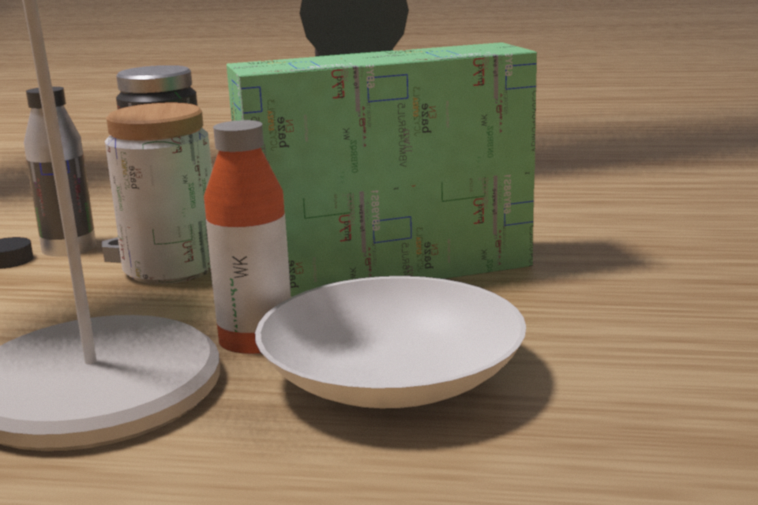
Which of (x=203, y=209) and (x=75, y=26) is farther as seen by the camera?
(x=75, y=26)

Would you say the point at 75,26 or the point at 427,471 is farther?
the point at 75,26

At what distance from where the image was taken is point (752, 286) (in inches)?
26.99

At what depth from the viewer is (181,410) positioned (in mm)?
525

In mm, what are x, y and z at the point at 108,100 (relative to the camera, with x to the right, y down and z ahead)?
(-432, -243, 1512)

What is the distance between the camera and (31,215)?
3.021 ft

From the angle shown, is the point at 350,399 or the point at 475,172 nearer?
the point at 350,399

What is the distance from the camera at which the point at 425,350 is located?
23.37 inches

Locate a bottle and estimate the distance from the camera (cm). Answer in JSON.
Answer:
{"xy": [245, 235], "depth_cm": 58.1}

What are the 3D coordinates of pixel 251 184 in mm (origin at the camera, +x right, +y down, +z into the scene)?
(-78, -42, 576)

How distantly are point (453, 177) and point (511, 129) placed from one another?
0.056 meters

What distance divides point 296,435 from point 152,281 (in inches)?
10.41

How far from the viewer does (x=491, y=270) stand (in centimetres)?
72.9

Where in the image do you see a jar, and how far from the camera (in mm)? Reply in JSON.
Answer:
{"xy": [160, 190], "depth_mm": 700}

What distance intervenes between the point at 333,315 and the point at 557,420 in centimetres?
17.1

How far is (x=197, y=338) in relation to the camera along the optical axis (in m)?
0.590

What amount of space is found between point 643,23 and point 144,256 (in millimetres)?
1823

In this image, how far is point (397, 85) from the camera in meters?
0.660

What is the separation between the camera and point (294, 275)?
0.682 meters
